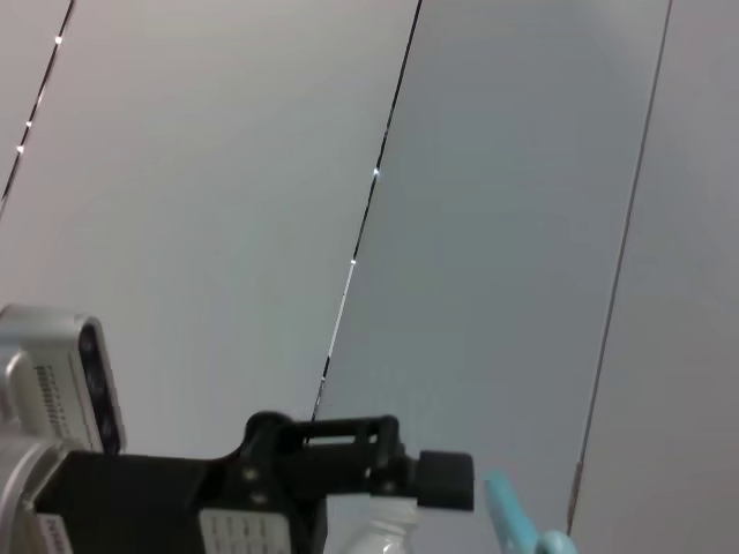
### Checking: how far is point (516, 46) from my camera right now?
I'd say 78.3 cm.

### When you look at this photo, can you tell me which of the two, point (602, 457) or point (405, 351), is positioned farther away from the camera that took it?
Looks like point (405, 351).

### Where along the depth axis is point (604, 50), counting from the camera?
Its depth is about 67.9 cm.

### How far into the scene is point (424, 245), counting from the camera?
It's about 80.9 cm away.

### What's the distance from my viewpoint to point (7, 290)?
69.4 cm or so.

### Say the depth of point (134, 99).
Estimated at 75.9 cm.

